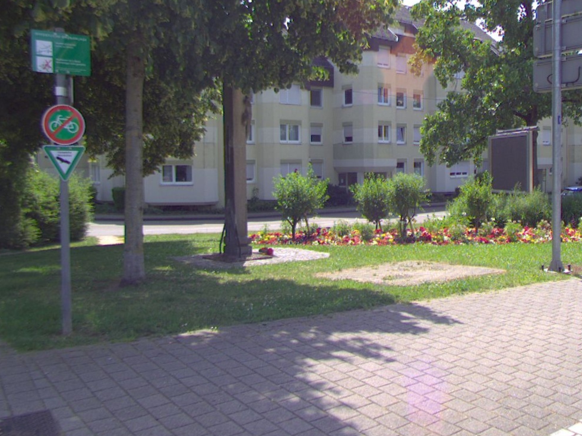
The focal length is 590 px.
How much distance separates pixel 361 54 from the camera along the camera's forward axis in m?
8.02

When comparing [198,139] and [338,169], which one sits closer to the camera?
[198,139]

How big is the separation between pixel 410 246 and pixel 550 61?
4780 mm

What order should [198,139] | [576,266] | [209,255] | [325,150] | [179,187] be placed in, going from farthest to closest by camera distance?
[325,150], [179,187], [198,139], [209,255], [576,266]

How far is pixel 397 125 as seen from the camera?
1727 inches

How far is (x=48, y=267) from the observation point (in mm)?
9404

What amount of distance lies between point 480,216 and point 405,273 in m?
7.07

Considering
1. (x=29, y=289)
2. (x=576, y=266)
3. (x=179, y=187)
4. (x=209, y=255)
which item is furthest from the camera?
(x=179, y=187)

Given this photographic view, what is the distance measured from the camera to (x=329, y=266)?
948 cm

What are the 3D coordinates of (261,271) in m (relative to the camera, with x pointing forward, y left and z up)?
(8.76, 0.41, -0.75)

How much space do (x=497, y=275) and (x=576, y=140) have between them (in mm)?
52912

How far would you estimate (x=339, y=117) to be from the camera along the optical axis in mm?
44852

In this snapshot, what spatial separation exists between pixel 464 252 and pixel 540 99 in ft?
46.4

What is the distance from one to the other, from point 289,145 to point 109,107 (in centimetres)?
2901

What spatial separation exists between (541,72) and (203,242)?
853cm

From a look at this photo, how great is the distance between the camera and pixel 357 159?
43.4 m

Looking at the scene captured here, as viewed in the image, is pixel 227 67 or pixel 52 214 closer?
pixel 227 67

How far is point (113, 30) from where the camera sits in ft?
20.4

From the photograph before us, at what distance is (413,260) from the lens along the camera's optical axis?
970 centimetres

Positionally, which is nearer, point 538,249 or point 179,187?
point 538,249

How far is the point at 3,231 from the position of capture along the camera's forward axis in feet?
55.2

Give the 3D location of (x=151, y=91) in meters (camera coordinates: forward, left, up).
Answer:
(12.50, 2.81, 2.52)

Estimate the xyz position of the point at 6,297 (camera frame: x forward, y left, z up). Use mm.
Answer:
(6814, 2994, -805)
